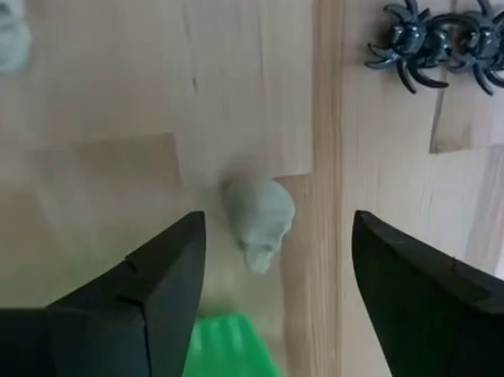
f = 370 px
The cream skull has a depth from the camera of 118 millimeters.
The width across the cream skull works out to 23 millimeters.
